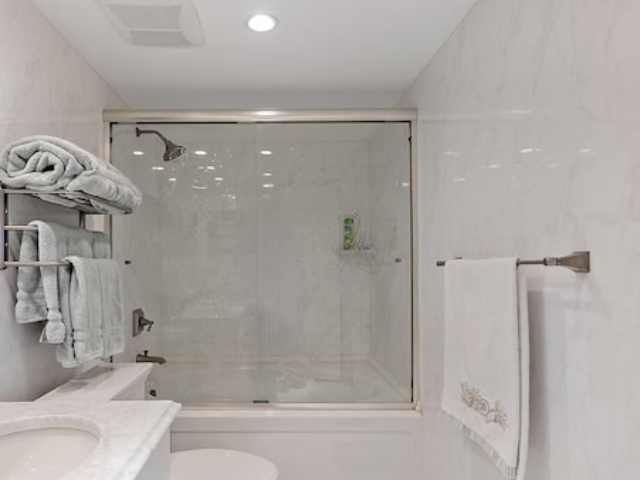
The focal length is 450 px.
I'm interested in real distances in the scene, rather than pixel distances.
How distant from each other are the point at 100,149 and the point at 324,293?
4.47ft

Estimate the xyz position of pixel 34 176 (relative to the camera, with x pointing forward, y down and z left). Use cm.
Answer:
(121, -18, 81)

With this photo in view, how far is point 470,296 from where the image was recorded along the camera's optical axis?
145cm

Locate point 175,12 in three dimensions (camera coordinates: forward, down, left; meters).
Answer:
(1.58, -0.81, 0.52)

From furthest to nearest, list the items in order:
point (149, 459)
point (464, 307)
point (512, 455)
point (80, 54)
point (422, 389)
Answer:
point (422, 389)
point (80, 54)
point (464, 307)
point (512, 455)
point (149, 459)

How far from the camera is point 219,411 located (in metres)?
2.15

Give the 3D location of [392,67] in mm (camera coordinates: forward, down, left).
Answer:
(2138, -785, -320)

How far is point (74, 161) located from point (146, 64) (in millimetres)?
909

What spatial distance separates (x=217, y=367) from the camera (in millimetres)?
2322

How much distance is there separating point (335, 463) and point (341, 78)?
72.6 inches

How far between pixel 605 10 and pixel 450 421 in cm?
144

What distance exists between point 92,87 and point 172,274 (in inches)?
38.7

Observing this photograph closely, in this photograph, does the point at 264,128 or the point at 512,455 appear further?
the point at 264,128

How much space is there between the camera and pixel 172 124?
227cm

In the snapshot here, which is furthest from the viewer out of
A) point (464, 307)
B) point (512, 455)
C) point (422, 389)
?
point (422, 389)

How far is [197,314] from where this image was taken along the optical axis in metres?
2.34

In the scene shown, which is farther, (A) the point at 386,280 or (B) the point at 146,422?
(A) the point at 386,280

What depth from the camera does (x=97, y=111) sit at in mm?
2053

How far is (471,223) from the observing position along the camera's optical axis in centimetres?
165

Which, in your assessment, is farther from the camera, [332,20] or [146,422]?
[332,20]

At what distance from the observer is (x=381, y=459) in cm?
215

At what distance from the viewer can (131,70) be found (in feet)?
6.61

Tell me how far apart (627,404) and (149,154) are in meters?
2.17
